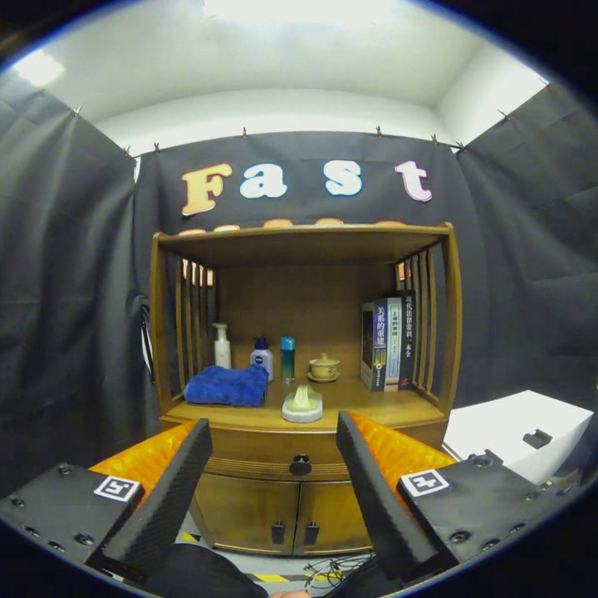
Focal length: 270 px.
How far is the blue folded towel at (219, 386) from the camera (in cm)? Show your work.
Physical span: about 17.6 cm
Edge pixels: (185, 388), (267, 384)
Span in pixels = sqrt((267 - 185)^2 + (388 - 384)^2) = 82 px
Distance = focal length * physical span / span in pixels = 270 * 17.6 / 82 = 58.0 cm
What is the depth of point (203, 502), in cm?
44.3
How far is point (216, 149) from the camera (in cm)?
143.7
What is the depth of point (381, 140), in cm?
129.3
